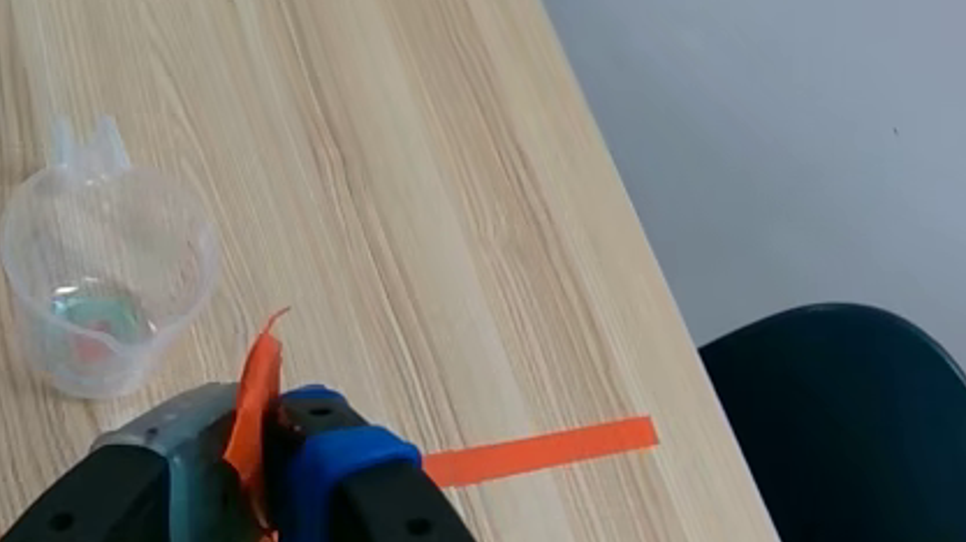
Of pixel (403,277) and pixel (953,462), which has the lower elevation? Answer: Pixel (403,277)
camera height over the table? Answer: 17.2 inches
